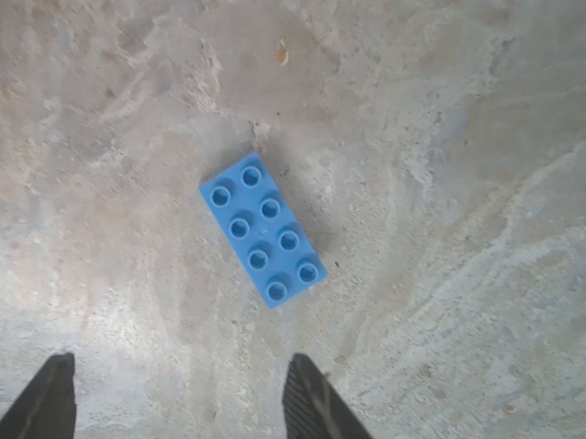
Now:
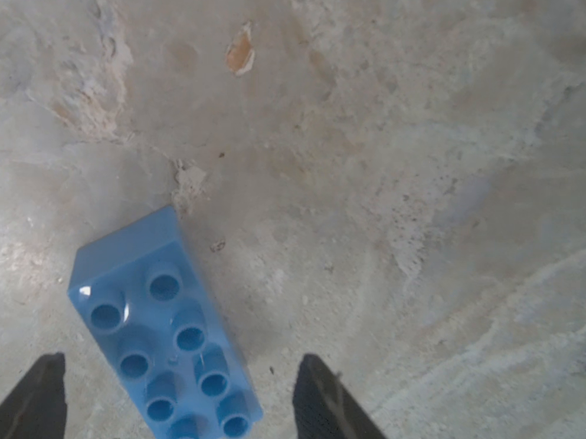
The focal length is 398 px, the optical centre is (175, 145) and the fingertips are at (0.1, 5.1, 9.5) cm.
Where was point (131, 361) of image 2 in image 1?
[237, 226]
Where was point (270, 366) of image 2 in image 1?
[335, 261]
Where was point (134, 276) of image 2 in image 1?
[234, 174]
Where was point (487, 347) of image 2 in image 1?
[509, 241]
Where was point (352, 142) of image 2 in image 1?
[359, 96]
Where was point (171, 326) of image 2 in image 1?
[259, 204]
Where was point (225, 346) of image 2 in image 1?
[295, 223]
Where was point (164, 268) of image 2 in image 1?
[250, 167]
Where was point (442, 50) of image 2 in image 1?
[404, 33]
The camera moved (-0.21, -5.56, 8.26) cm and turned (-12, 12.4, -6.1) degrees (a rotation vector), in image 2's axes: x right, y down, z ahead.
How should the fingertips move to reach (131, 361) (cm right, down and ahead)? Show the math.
Match in image 1: (237, 226)
Lens distortion: small
Without the rotation = (237, 226) rotated by (12, -12.4, 6.1) degrees = (146, 142)
Parallax in y = 142 − 361 = -219 px
Pixels from centre = 142 − 145 = -3 px
Depth = (focal length × move down − pixels from centre × move ahead) / parallax = (398 × (-5.56) − (-3) × 8.26) / (-219) = (-2212.88 − (-24.78)) / (-219) = -2188.1 / (-219) = 10.0 cm
Right of the camera ≈ -1.1 cm
Down from the camera ≈ 5.0 cm
From the fingertips = (right, down, depth) − fingertips = (-1.1, 5.0, 10.0) − (0.1, 5.1, 9.5) = (-1.2, -0.1, 0.5) cm
If I closed now, would that point be between the fingertips? yes
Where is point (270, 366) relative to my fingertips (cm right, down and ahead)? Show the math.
Match in image 1: (335, 261)
Lens distortion: small
Without the rotation = (335, 261) rotated by (12, -12.4, 6.1) degrees = (230, 181)
Parallax in y = 181 − 366 = -185 px
Pixels from centre = 181 − 145 = 36 px
Depth = (focal length × move down − pixels from centre × move ahead) / parallax = (398 × (-5.56) − 36 × 8.26) / (-185) = (-2212.88 − 297.36) / (-185) = -2510.24 / (-185) = 13.6 cm
Right of the camera ≈ 3.2 cm
Down from the camera ≈ 7.0 cm
From the fingertips = (right, down, depth) − fingertips = (3.2, 7.0, 13.6) − (0.1, 5.1, 9.5) = (3.1, 1.9, 4.1) cm
If I closed now, would that point be between the fingertips? no
